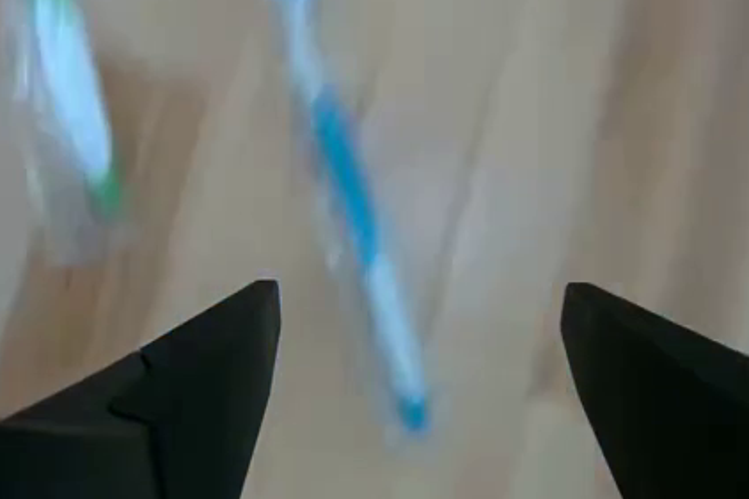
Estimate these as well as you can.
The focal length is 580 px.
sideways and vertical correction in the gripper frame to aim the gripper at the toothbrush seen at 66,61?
102 mm to the left / 36 mm up

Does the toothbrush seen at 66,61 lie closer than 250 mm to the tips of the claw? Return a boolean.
True

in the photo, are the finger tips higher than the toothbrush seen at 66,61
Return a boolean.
False

